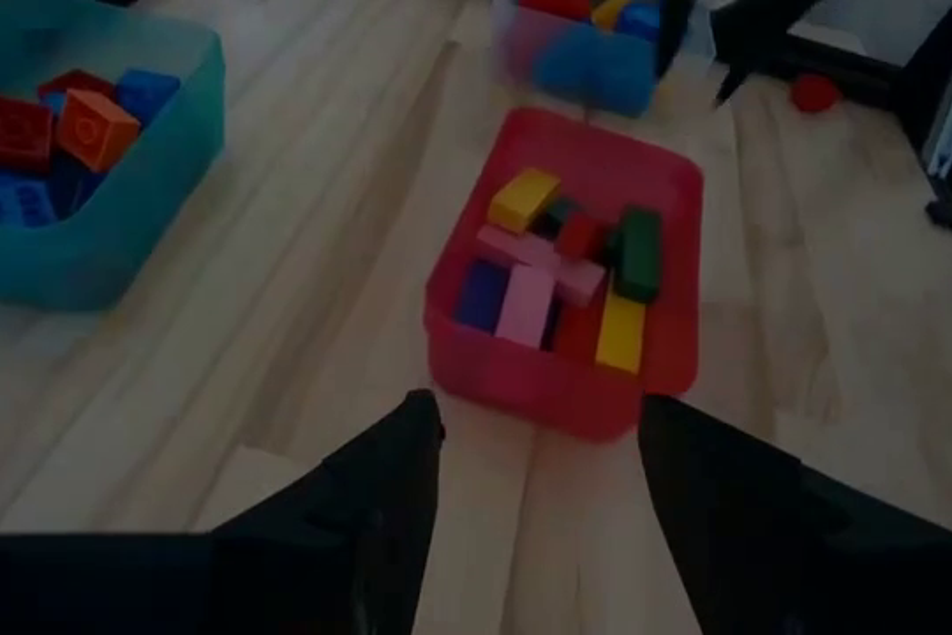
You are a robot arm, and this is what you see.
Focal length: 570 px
The distance from the fingertips to the blue block located at (147, 89) is 36 cm.
The left/right gap between the gripper fingers and the teal tub located at (64, 265) measures 20 cm left.
The left-right offset of the orange block located at (96, 133) with respect to the end effector is 22 cm left.
The forward offset of the teal tub located at (64, 265) from the gripper's fingertips along the gripper's pointing direction is 15 cm.
In the wrist camera view, aligning the jaws with the red block located at (9, 133) takes a move of 26 cm left and 5 cm up.
In camera coordinates, the orange block located at (96, 133) has a depth of 30 cm.
